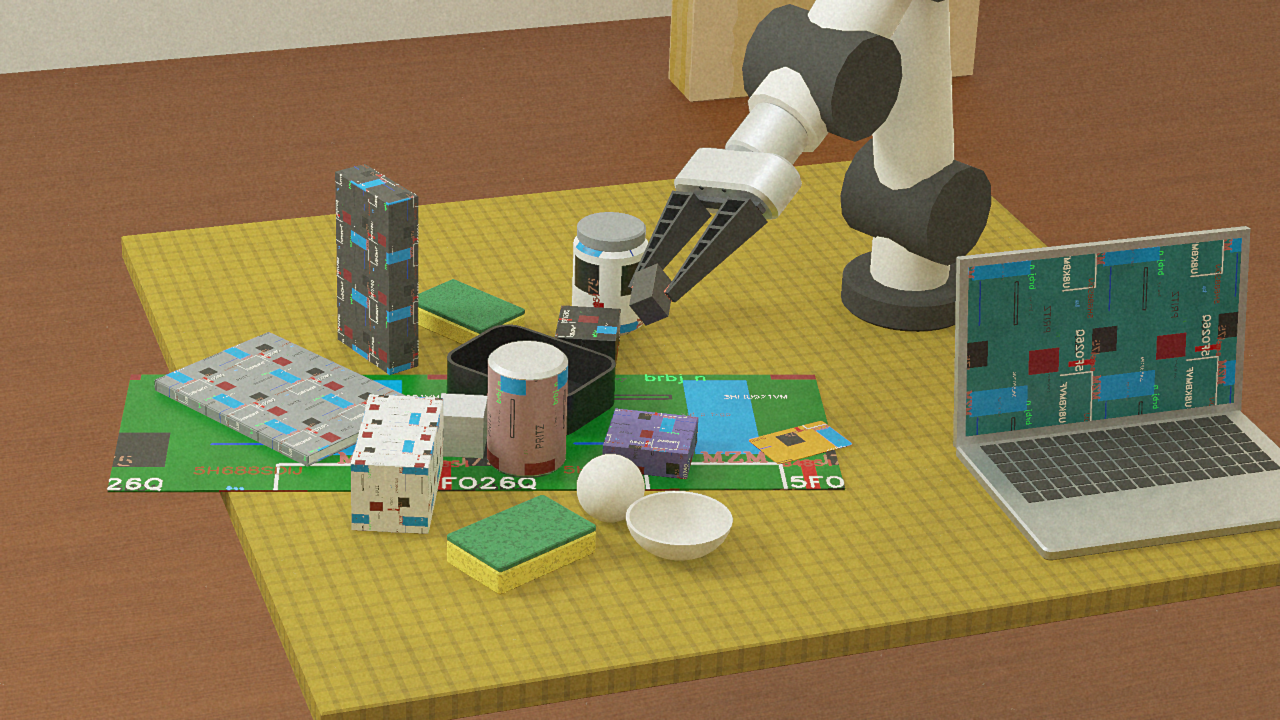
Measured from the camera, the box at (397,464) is 2.49 metres away.
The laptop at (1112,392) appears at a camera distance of 2.71 metres.
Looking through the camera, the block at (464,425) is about 2.63 metres away.
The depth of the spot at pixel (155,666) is 3.51 metres.
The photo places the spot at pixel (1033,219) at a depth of 4.84 metres.
